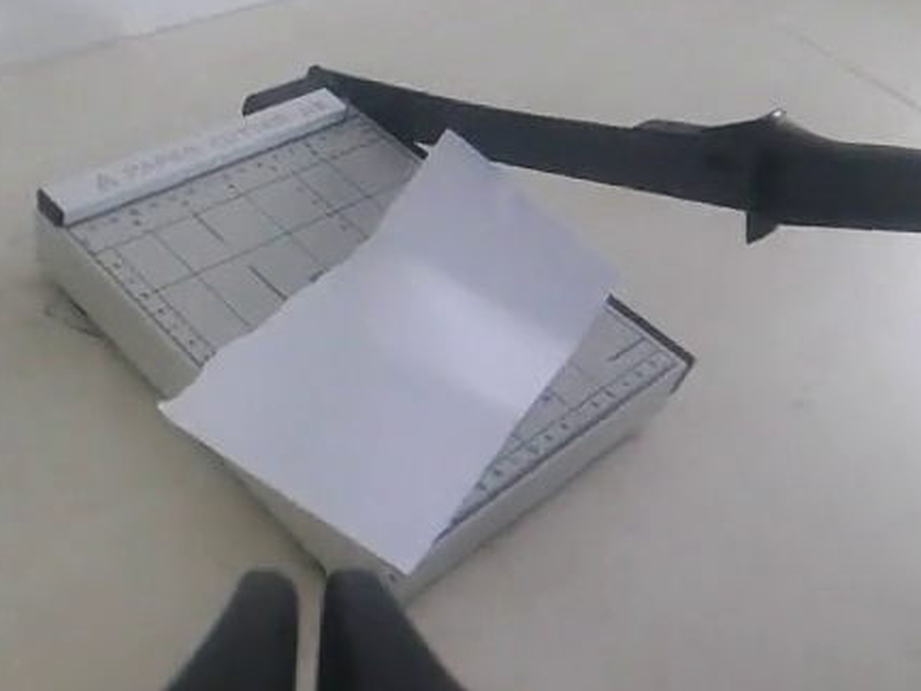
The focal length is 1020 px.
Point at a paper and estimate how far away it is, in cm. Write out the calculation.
Position in the image: (372, 402)
Edge pixels: (317, 280), (512, 429)
Apparent size = sqrt((512 - 317)^2 + (429 - 280)^2) = 245 px
Actual size ≈ 10.3 cm
Distance from the camera = focal length * actual size / apparent size = 1020 * 10.3 / 245 = 42.9 cm
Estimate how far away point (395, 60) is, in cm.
62.9
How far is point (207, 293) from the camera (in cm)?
41.9
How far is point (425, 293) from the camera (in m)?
0.437
